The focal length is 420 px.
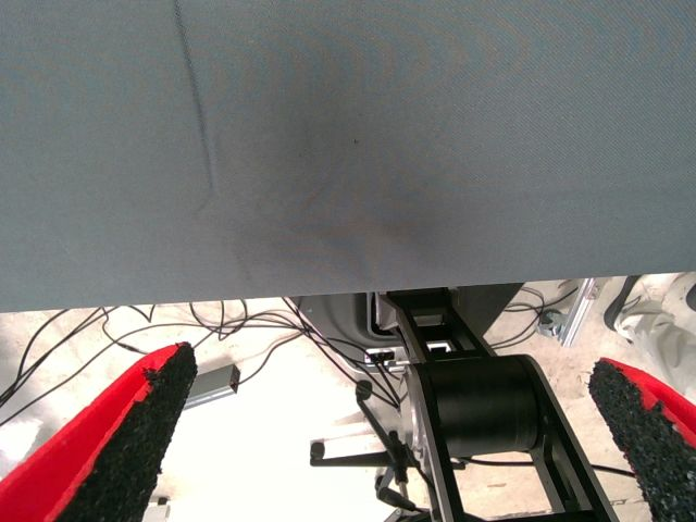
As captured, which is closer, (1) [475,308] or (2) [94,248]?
(2) [94,248]

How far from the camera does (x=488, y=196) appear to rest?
0.713 feet

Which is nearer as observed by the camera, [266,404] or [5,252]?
[5,252]

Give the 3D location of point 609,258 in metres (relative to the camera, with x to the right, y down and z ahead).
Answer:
(0.148, -0.004, 0.244)

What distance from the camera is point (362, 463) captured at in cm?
152.6

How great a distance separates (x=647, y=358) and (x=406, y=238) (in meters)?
1.243

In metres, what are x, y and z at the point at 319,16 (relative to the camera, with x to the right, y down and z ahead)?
(-0.015, -0.100, 0.169)

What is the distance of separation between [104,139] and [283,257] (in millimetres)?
97

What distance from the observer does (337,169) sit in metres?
0.202

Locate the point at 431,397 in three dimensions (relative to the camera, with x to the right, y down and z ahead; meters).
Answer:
(0.090, 0.157, 0.501)

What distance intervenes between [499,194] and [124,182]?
183mm

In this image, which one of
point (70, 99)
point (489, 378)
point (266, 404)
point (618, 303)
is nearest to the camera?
point (70, 99)

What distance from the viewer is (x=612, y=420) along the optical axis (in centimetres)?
8.9

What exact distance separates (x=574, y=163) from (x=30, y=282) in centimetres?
28.6

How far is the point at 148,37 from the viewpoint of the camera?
0.166 metres

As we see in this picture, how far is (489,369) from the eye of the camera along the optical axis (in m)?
0.537

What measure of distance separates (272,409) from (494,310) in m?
0.898

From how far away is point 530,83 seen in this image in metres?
0.190

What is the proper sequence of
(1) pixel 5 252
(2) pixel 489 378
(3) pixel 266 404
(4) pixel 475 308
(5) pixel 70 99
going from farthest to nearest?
(3) pixel 266 404 → (4) pixel 475 308 → (2) pixel 489 378 → (1) pixel 5 252 → (5) pixel 70 99

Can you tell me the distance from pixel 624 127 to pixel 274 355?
125.8 centimetres

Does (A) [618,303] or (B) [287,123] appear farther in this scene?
(A) [618,303]

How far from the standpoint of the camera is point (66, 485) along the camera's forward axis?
6.1 centimetres

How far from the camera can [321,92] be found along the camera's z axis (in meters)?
0.184
